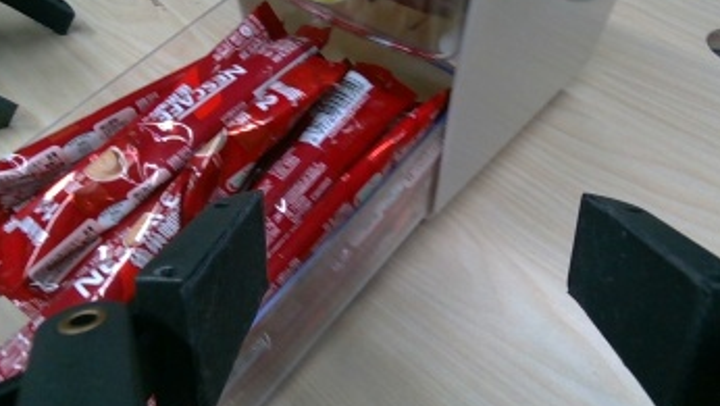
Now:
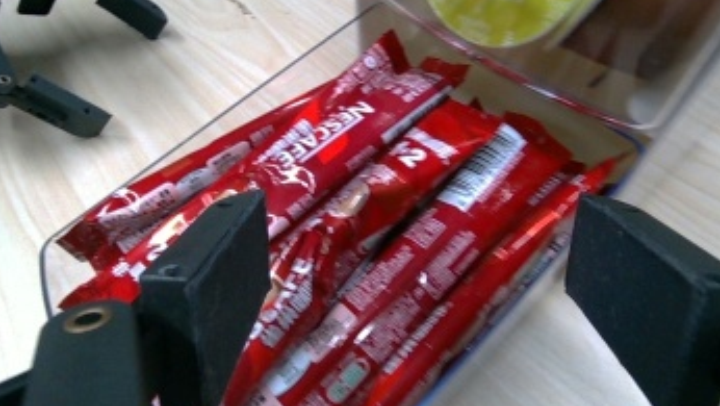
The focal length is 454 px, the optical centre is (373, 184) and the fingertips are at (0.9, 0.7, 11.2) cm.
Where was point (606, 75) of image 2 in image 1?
[426, 20]
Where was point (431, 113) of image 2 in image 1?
[294, 68]
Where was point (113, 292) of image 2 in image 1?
[3, 247]
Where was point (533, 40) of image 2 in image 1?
out of view
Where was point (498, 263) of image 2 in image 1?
[342, 185]
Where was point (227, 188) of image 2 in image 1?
[112, 148]
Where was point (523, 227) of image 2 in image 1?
[366, 155]
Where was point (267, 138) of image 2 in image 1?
[151, 103]
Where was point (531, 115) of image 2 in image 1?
[382, 65]
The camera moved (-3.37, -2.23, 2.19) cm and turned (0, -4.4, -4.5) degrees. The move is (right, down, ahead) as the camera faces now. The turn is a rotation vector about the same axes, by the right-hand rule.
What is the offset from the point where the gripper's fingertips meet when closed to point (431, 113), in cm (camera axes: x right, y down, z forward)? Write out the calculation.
Same point in image 1: (294, 68)
Lens distortion: small
With the camera's turn undone = (294, 68) rotated by (0, 4.4, 4.5) degrees = (339, 65)
Parallax in x = 339 - 431 = -92 px
Pixels from centre = 339 - 373 = -34 px
Depth = (focal length · move right - pixels from centre · move ahead) / parallax = (454 · (-3.37) - (-34) · 2.19) / (-92) = (-1529.98 - (-74.46)) / (-92) = -1455.52 / (-92) = 15.8 cm
Right of the camera = (x - centre x) · depth / focal length = (431 - 373) · 15.8 / 454 = 2.0 cm
Down from the camera = (y - centre y) · depth / focal length = (113 - 184) · 15.8 / 454 = -2.5 cm
Offset = (right, down, depth) - fingertips = (2.0, -2.5, 15.8) - (0.9, 0.7, 11.2) = (1.1, -3.2, 4.6) cm
Would the fingertips close on that exact spot? no
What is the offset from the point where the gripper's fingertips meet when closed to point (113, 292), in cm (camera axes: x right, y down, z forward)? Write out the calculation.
Same point in image 1: (3, 247)
Lens distortion: small
With the camera's turn undone = (3, 247) rotated by (0, 4.4, 4.5) degrees = (54, 217)
Parallax in y = 217 - 292 = -75 px
Pixels from centre = 217 - 184 = 33 px
Depth = (focal length · move down - pixels from centre · move ahead) / parallax = (454 · (-2.23) - 33 · 2.19) / (-75) = (-1012.42 - 72.27) / (-75) = -1084.69 / (-75) = 14.5 cm
Right of the camera = (x - centre x) · depth / focal length = (113 - 373) · 14.5 / 454 = -8.3 cm
Down from the camera = (y - centre y) · depth / focal length = (292 - 184) · 14.5 / 454 = 3.4 cm
Offset = (right, down, depth) - fingertips = (-8.3, 3.4, 14.5) - (0.9, 0.7, 11.2) = (-9.2, 2.7, 3.3) cm
Would the fingertips close on that exact spot? no
